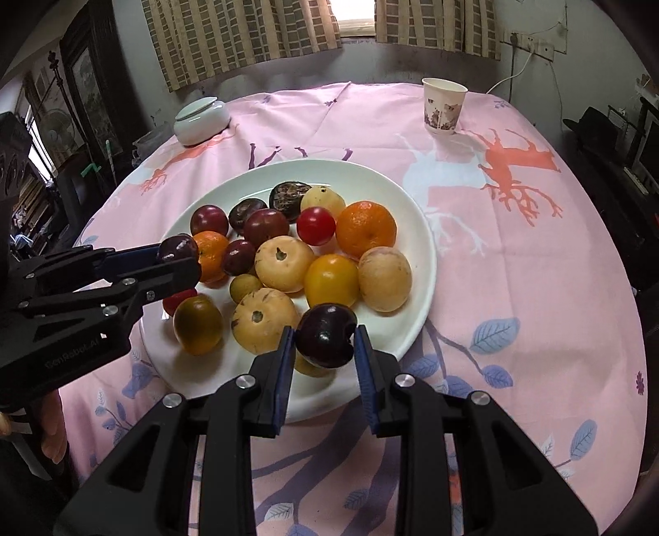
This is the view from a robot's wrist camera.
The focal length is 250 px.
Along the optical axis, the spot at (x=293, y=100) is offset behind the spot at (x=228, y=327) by 313 mm.
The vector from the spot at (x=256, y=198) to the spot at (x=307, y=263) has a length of 110 mm.
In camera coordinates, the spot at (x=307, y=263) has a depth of 180 mm.
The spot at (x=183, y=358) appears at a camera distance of 166 mm.
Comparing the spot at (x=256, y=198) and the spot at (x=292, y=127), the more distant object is the spot at (x=292, y=127).
